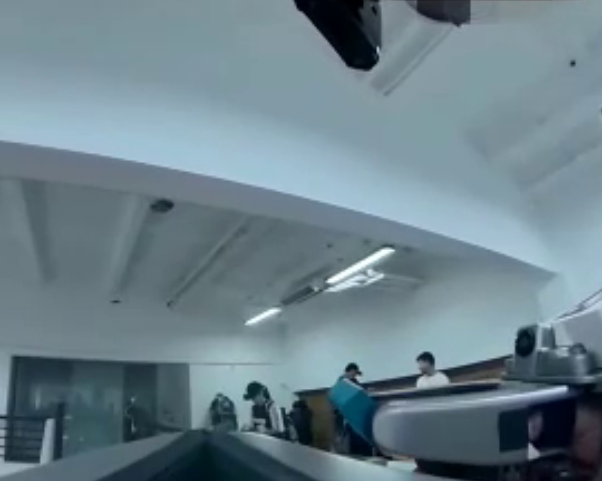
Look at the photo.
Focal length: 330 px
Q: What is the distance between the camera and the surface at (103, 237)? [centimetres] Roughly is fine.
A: About 430 cm from the camera.
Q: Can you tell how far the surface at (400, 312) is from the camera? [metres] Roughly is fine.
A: It's 5.70 m away.
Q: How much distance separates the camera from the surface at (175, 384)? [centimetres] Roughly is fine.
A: It's 567 cm away.
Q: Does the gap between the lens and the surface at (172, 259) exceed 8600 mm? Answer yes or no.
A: no
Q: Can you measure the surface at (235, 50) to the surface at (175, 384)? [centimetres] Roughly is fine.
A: It's about 575 cm.
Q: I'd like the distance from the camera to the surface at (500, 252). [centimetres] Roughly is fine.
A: Its depth is about 282 cm.
